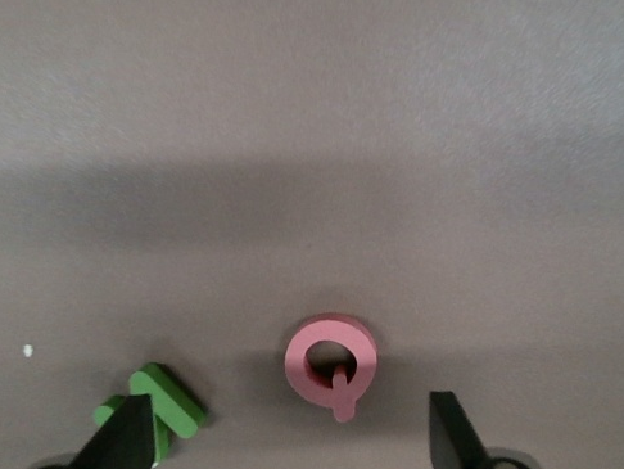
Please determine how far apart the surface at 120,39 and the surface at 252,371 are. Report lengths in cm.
Roughly 12.7 centimeters
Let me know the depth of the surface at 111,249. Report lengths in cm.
Roughly 18.3 centimeters
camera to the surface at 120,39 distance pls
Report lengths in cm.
Roughly 16.9 centimeters
